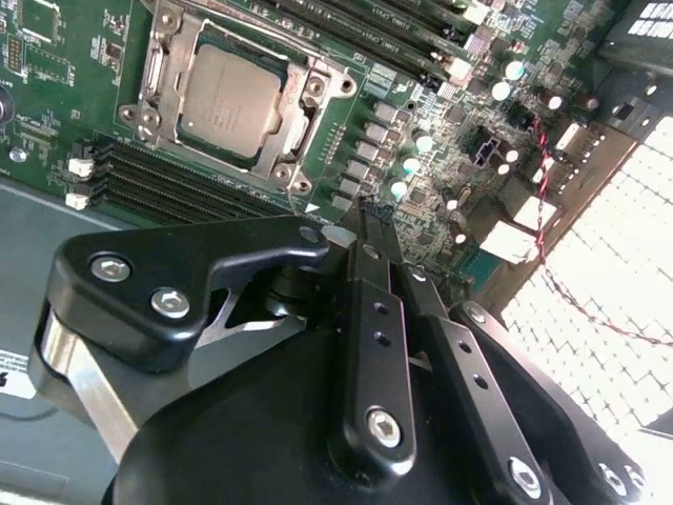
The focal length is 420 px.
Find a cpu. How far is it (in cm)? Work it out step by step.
Location: (232, 100)
Endpoints: (188, 85), (277, 122)
Apparent size = sqrt((277 - 188)^2 + (122 - 85)^2) = 96 px
Physical size ≈ 4.4 cm
Depth = focal length * physical size / apparent size = 420 * 4.4 / 96 = 19.3 cm
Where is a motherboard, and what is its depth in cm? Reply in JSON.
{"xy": [58, 117], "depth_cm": 20.9}
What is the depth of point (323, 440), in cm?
6.5
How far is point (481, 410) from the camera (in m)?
0.075
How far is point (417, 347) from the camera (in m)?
0.100
